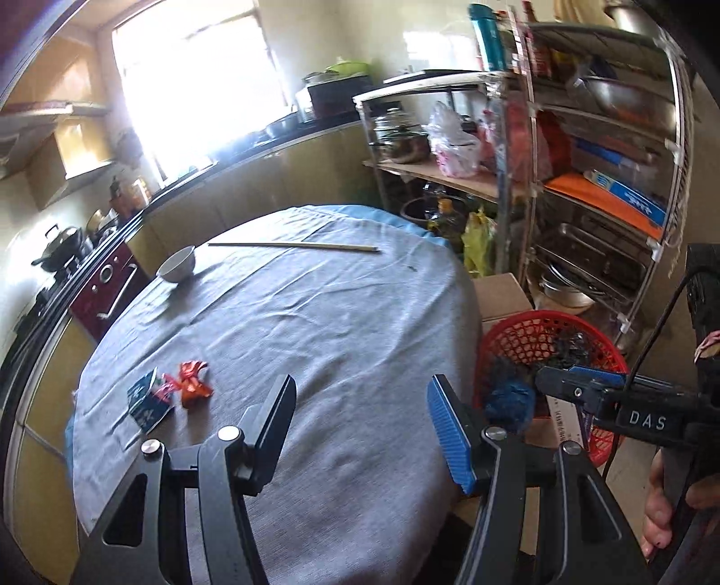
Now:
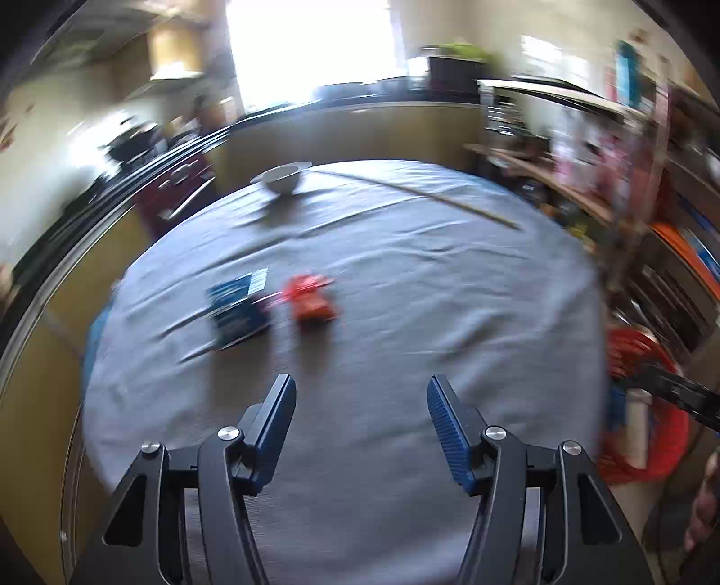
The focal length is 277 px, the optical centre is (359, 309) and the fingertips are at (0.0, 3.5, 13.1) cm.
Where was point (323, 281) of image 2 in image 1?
[197, 366]
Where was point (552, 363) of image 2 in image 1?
[390, 395]
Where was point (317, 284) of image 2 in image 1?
[193, 370]
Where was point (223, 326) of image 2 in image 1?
[139, 420]
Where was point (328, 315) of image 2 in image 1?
[206, 393]
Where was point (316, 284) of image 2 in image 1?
[193, 370]
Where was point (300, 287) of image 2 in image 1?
[182, 376]
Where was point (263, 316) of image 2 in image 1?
[166, 403]
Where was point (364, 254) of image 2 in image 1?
[233, 328]
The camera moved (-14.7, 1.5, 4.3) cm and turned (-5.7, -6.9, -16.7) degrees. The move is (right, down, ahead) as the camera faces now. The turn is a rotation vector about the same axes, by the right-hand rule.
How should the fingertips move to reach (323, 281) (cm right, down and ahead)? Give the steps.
Match in image 1: (197, 366)
Lens distortion: too large to triangulate
Estimated depth ≈ 31.8 cm
Right of the camera = (x - centre x) * depth / focal length = (323 - 359) * 31.8 / 277 = -4.1 cm
Down from the camera = (y - centre y) * depth / focal length = (281 - 309) * 31.8 / 277 = -3.2 cm
Offset = (right, down, depth) - fingertips = (-4.1, -3.2, 31.8) - (0.0, 3.5, 13.1) = (-4.1, -6.7, 18.7) cm
If I closed now, would that point be between the fingertips? no
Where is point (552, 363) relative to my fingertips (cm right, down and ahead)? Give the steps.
Match in image 1: (390, 395)
Lens distortion: too large to triangulate
Estimated depth ≈ 21.8 cm
Right of the camera ≈ 18.8 cm
Down from the camera ≈ 5.3 cm
Offset = (right, down, depth) - fingertips = (18.8, 5.3, 21.8) - (0.0, 3.5, 13.1) = (18.8, 1.8, 8.7) cm
If I closed now, would that point be between the fingertips? no
